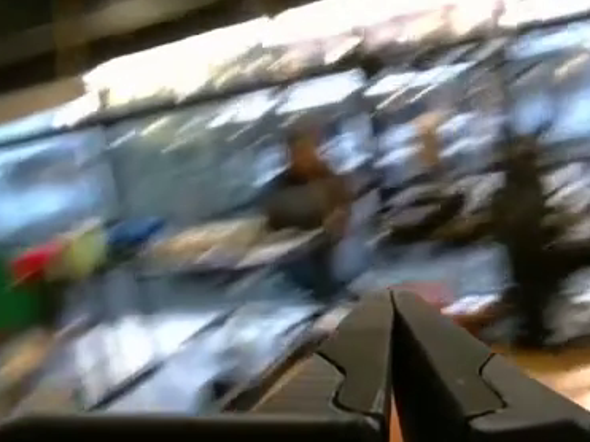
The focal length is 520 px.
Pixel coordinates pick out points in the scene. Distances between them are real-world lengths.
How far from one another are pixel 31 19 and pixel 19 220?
143.2 cm

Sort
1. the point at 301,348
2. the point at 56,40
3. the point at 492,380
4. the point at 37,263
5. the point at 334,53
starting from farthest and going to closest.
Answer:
the point at 56,40 → the point at 334,53 → the point at 37,263 → the point at 301,348 → the point at 492,380

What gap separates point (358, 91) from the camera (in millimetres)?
3034

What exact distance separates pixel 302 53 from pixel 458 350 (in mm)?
3277

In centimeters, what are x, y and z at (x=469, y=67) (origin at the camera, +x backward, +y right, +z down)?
(-277.0, 97.1, -85.0)

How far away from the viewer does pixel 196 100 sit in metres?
3.522

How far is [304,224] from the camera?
7.815 feet

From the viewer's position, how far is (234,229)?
2411mm

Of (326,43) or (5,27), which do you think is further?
(5,27)

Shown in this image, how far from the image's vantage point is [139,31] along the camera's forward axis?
3496 millimetres

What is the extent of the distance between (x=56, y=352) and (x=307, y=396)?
2.682m

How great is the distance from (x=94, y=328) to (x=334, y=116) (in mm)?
1841

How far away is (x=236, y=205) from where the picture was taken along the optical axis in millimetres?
3499

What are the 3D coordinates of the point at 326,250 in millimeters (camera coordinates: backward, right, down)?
(-2401, 154, 137)

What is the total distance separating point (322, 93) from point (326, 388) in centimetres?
320.8

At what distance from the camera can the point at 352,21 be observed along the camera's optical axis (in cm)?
303.3

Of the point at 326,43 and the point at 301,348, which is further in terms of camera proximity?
the point at 326,43

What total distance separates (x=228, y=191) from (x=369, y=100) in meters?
1.144

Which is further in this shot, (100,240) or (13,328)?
(13,328)

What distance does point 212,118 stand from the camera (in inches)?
137.98

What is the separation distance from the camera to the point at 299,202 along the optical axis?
238.6 cm

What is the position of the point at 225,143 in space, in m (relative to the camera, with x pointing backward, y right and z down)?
(-3.495, -0.456, -0.513)

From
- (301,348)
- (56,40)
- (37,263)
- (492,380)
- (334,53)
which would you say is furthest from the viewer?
(56,40)
